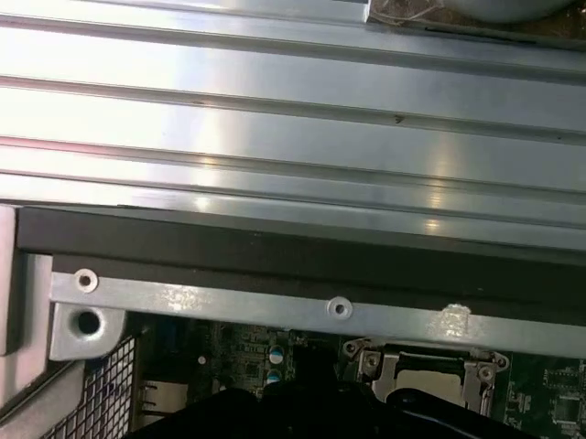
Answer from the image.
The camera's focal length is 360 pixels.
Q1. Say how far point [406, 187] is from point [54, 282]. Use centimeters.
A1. 21.8

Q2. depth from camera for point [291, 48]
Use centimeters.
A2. 24.1

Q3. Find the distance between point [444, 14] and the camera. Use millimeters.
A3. 235

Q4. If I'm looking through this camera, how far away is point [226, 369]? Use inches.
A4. 8.8

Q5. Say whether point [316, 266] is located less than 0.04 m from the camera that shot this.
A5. No.

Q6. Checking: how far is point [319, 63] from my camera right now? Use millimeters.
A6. 242

